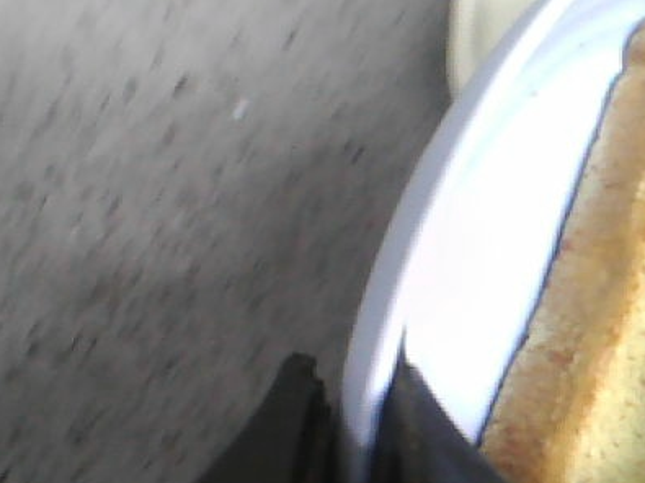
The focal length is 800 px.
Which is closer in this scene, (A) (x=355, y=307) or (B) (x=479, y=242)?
(B) (x=479, y=242)

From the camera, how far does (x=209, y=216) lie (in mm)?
203

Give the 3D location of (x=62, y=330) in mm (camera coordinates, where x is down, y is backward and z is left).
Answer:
(20, -182, 58)

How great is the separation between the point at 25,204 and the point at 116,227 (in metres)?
0.020

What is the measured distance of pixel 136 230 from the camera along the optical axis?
193mm

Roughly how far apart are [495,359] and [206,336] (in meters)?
0.073

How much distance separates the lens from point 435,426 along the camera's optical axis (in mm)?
100

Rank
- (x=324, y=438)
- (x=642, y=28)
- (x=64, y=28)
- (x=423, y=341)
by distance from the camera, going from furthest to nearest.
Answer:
1. (x=64, y=28)
2. (x=642, y=28)
3. (x=423, y=341)
4. (x=324, y=438)

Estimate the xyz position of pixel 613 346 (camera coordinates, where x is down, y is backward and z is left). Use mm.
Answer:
(20, -151, -55)

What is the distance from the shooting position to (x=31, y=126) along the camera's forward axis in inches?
7.32

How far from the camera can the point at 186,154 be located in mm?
202

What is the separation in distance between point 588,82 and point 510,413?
72mm

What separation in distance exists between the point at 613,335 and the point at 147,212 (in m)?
0.110

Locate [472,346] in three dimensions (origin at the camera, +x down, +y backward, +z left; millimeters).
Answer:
(21, -159, -30)

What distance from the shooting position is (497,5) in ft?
0.762

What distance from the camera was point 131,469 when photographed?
0.183 meters

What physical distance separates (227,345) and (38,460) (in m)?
0.049

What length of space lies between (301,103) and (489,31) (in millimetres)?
59

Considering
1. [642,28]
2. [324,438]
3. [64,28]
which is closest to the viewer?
[324,438]

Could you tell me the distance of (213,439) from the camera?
0.193m

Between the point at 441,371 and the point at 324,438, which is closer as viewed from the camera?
the point at 324,438

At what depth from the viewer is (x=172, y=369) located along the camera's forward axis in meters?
0.192
